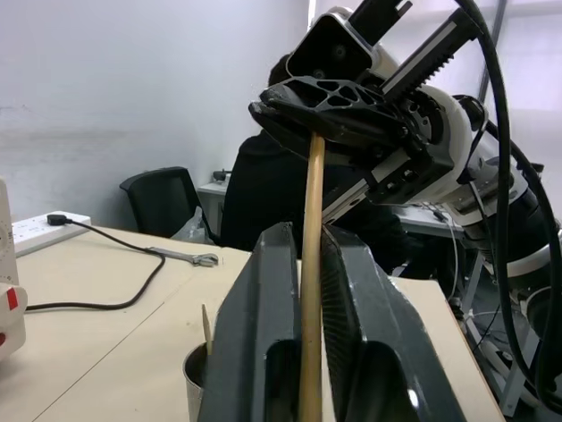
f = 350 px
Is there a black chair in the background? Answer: Yes, there is.
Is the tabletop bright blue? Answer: No, it's a pale cream colour.
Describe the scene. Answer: Dark gripper jaws in the foreground hold a thin wooden stick upright, and another robot arm's black gripper is at its top end. Below is a pale tabletop with a metallic cup, a black cable and a white power strip. A black chair and a person in dark clothing are in the background.
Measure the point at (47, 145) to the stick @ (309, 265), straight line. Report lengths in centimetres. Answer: 89 centimeters.
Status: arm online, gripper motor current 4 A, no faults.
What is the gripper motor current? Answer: 4 A
